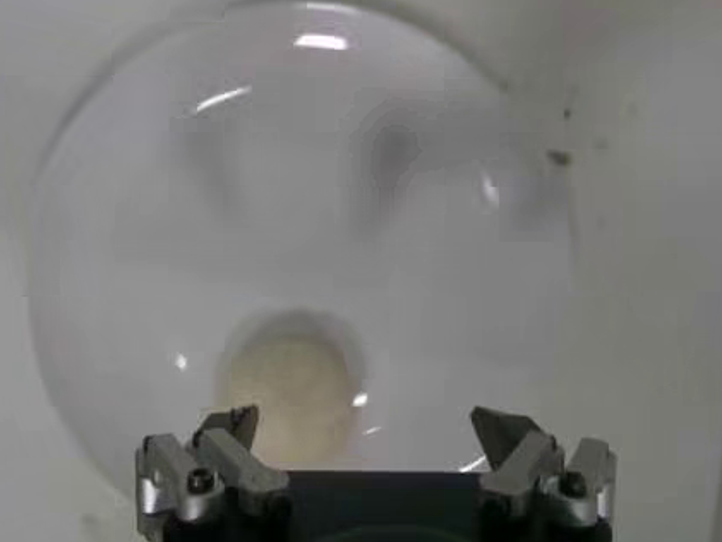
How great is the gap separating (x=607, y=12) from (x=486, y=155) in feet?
0.433

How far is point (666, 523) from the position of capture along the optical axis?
391mm

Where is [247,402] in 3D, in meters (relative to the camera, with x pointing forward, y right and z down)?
(0.336, -0.069, 0.080)

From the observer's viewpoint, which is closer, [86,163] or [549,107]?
[86,163]

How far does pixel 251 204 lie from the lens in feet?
1.104

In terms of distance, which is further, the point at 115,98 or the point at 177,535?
the point at 115,98

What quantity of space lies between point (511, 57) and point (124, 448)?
0.341m

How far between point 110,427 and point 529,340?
261 mm

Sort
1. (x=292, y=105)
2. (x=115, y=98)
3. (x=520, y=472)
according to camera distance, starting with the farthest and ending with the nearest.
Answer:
1. (x=292, y=105)
2. (x=115, y=98)
3. (x=520, y=472)

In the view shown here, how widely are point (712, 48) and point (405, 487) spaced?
0.392 metres

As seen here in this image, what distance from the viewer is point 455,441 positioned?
361 millimetres

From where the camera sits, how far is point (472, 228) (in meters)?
0.358

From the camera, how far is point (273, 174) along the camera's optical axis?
338 millimetres

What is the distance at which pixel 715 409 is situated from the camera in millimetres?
396

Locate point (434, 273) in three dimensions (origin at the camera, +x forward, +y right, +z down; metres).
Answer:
(0.357, 0.046, 0.002)

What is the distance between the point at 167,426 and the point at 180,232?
11.6cm

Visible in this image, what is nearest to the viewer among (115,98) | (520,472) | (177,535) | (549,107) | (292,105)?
(177,535)

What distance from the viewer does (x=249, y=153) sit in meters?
0.334

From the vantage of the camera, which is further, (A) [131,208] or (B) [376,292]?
(B) [376,292]

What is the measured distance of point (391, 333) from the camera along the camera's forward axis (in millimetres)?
354

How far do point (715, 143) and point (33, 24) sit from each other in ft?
1.451

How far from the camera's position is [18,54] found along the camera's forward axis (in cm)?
31.9

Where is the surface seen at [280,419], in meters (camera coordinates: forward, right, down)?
(0.340, -0.050, 0.091)
